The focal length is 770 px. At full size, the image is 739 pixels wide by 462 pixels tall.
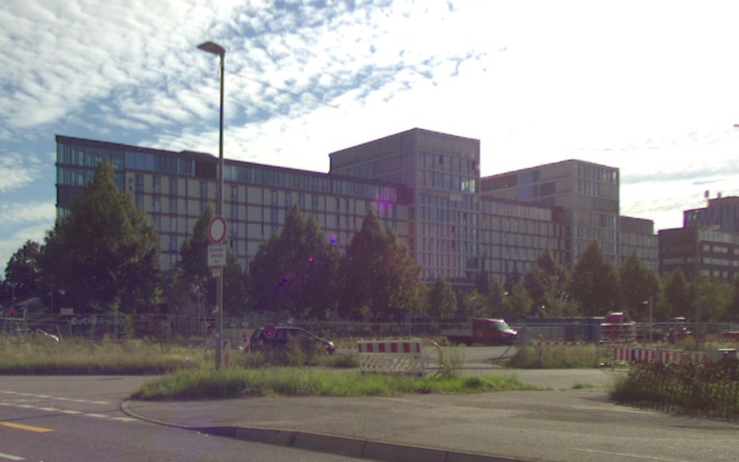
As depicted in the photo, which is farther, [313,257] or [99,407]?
[313,257]

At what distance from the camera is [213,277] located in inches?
2565

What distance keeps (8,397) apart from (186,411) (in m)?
6.51

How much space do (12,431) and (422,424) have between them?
548cm

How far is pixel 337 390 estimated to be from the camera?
15.6 m

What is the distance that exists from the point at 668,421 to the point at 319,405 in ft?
17.2

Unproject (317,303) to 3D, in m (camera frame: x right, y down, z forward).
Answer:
(-4.80, 6.43, 70.78)

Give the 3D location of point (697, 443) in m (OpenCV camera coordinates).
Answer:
(3.47, 2.25, 8.89)

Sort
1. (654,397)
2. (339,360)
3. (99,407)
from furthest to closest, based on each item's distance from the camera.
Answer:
(339,360) → (654,397) → (99,407)

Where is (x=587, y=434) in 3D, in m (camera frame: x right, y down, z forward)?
(2.49, 2.32, 9.39)

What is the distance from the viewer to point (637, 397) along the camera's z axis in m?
16.1

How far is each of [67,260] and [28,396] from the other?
4332 centimetres

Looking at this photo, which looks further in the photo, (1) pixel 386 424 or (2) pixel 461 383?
(2) pixel 461 383

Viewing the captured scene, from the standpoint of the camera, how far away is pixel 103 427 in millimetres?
10440

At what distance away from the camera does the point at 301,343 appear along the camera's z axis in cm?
3367

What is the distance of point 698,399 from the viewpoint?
565 inches

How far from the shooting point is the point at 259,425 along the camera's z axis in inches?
385

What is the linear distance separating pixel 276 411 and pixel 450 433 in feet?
12.3

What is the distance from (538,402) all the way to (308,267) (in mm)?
55396

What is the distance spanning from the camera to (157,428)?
10427 mm

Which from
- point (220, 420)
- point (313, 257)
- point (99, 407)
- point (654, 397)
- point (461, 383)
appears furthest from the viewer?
point (313, 257)

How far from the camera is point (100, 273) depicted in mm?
56498

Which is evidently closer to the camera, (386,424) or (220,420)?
(386,424)
